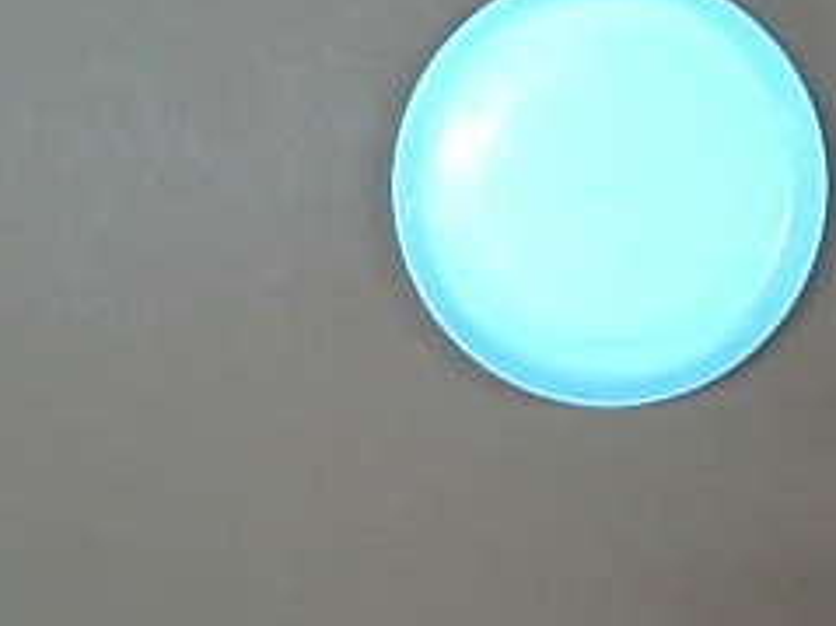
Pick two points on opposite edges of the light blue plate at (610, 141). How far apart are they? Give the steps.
Actual span ≈ 18.6 cm
Opposite edges: (393, 185), (827, 185)
Apparent span = 827 − 393 = 434 px
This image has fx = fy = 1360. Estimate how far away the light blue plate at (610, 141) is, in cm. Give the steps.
Distance from the camera = focal length × actual span ÷ apparent span = 1360 × 18.6 ÷ 434 = 58.3 cm
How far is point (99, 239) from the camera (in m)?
0.607
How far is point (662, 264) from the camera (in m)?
0.596
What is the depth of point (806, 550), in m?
0.623
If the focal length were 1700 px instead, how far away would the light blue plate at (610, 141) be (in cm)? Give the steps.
Distance from the camera = focal length × actual span ÷ apparent span = 1700 × 18.6 ÷ 434 = 72.9 cm
